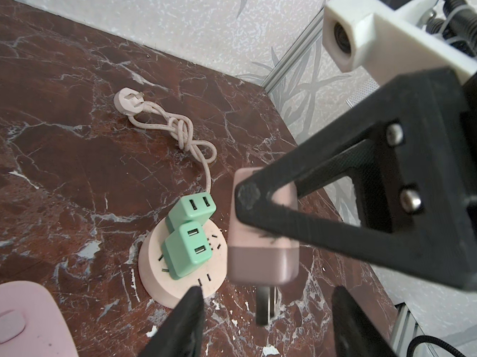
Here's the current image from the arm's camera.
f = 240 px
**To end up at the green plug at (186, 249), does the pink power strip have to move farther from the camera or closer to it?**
farther

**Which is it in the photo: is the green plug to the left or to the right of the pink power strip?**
right

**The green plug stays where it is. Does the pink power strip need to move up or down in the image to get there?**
up

